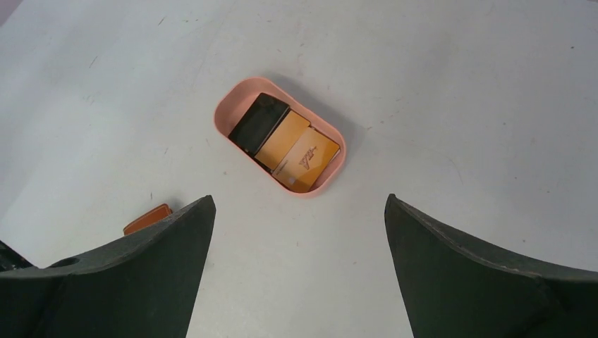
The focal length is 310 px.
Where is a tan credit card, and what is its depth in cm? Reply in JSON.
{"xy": [312, 153], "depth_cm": 41.4}
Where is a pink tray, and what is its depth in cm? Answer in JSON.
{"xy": [233, 105], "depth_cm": 44.1}
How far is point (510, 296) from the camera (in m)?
0.06
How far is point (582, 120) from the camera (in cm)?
38.9
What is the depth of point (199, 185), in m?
0.44
